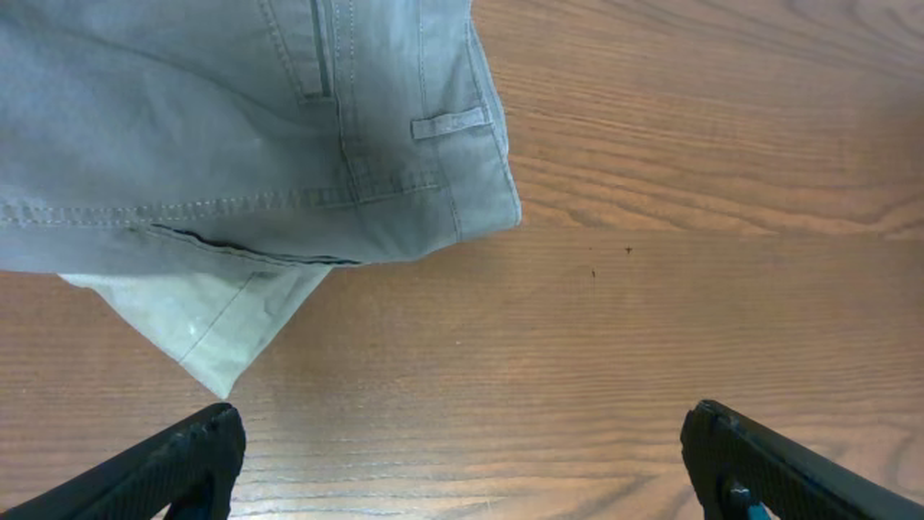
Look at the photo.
Question: how much distance between gripper fingers and the cloth at pixel 251,139
Answer in cm. Answer in a sentence.
Answer: From the fingertips, the distance to the cloth at pixel 251,139 comes to 16.0 cm.

